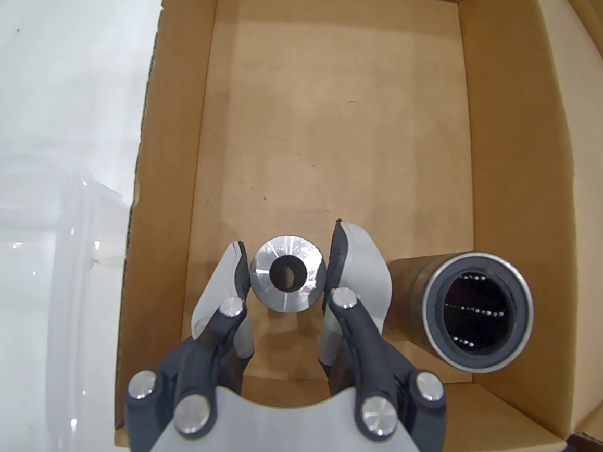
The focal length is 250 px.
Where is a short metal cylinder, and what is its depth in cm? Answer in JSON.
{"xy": [466, 293], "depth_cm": 12.2}
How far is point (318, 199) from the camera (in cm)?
17.8
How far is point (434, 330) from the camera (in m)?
0.10
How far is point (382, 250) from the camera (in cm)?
17.6
